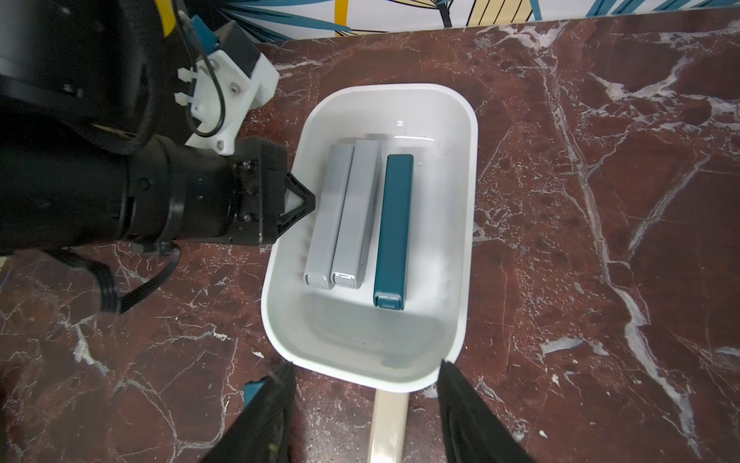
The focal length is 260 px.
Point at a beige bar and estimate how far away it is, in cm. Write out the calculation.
Position in the image: (388, 425)
Edge pixels: (370, 425), (405, 429)
Size in the image = √((405 − 370)² + (429 − 425)²) = 35 px
Actual size ≈ 2.7 cm
Distance from the camera = focal length × actual size ÷ size in the image = 260 × 2.7 ÷ 35 = 20.1 cm
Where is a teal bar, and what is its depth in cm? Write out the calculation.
Position in the image: (394, 228)
Edge pixels: (388, 308), (399, 154)
Size in the image = √((399 − 388)² + (308 − 154)²) = 154 px
Actual size ≈ 14.2 cm
Distance from the camera = focal length × actual size ÷ size in the image = 260 × 14.2 ÷ 154 = 24.0 cm
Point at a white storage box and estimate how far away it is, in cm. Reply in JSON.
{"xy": [468, 200], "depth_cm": 20.5}
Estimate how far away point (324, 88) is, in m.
0.358
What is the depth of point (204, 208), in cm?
15.6
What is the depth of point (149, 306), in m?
0.323
